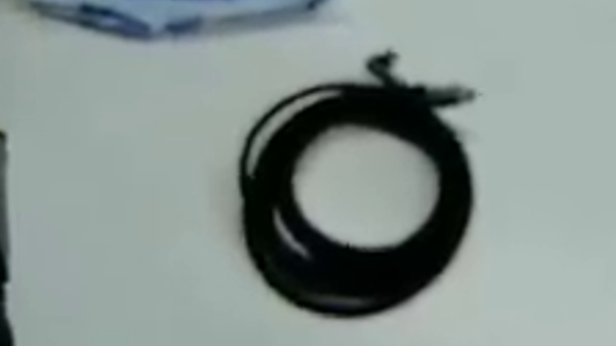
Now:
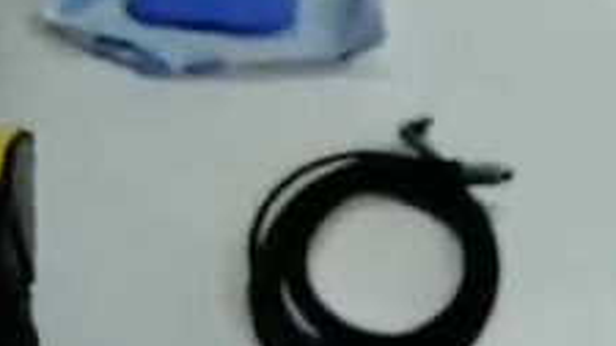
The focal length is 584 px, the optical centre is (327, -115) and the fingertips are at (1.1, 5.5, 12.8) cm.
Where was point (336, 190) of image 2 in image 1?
[315, 122]
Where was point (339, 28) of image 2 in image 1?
out of view
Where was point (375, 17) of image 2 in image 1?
out of view
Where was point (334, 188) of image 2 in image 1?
[312, 120]
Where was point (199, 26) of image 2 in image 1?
out of view
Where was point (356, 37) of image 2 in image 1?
out of view
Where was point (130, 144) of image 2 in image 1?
[119, 99]
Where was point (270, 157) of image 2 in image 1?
[250, 97]
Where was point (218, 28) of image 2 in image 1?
out of view
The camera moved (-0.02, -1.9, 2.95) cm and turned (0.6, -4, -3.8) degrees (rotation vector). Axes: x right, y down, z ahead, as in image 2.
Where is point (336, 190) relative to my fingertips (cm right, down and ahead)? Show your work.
Match in image 1: (315, 122)
Lens distortion: too large to triangulate
Estimated depth ~ 23.0 cm
Right of the camera ~ 0.4 cm
Down from the camera ~ 13.4 cm
From the fingertips = (right, down, depth) - fingertips = (0.4, 13.4, 23.0) - (1.1, 5.5, 12.8) = (-0.7, 7.9, 10.2) cm
Between the fingers? no
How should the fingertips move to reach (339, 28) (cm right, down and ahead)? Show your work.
Match in image 1: out of view, so can't triangulate
Estimated depth ~ 32.3 cm
Right of the camera ~ 0.7 cm
Down from the camera ~ 8.1 cm
From the fingertips = (right, down, depth) - fingertips = (0.7, 8.1, 32.3) - (1.1, 5.5, 12.8) = (-0.4, 2.6, 19.5) cm
Between the fingers? no
